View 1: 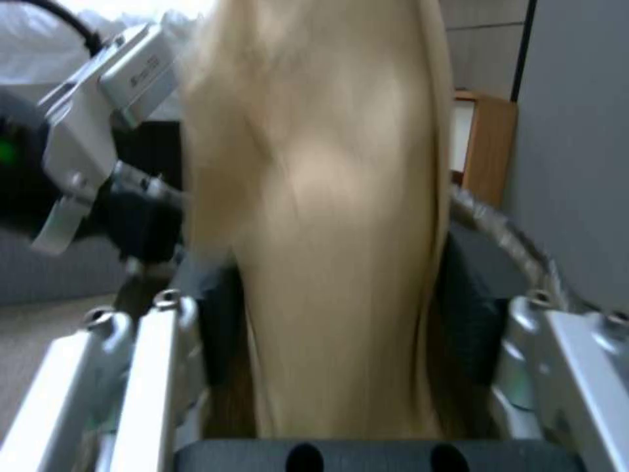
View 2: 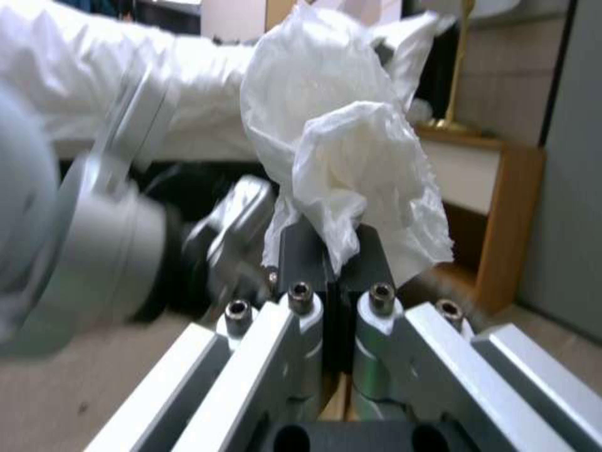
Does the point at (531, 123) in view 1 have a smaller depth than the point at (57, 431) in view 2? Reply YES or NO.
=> NO
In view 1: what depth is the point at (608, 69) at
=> approx. 33.3 inches
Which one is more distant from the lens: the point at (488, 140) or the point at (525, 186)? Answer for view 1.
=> the point at (525, 186)
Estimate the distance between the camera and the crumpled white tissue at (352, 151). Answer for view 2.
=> approx. 4.9 inches
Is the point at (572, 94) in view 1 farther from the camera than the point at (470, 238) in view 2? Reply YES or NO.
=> NO
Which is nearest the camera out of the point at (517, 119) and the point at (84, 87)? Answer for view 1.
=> the point at (84, 87)
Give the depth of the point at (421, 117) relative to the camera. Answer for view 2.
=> approx. 47.3 inches
